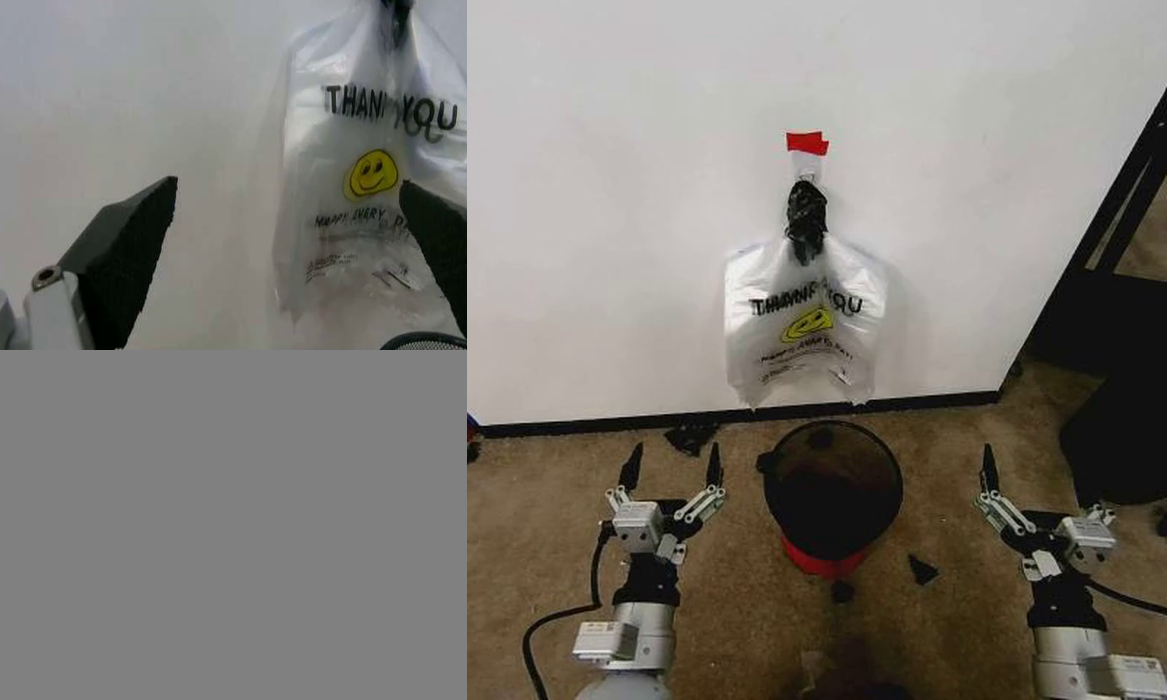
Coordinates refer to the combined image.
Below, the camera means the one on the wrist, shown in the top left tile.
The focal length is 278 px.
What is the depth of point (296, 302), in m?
0.431
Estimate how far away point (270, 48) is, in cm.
41.2
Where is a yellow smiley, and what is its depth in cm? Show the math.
Location: (371, 172)
Edge pixels: (362, 156), (376, 194)
Size in pixels = √((376 − 362)² + (194 − 156)²) = 40 px
True size ≈ 6.4 cm
Distance from the camera = focal length × true size / size in pixels = 278 × 6.4 / 40 = 44.5 cm
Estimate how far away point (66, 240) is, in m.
0.449
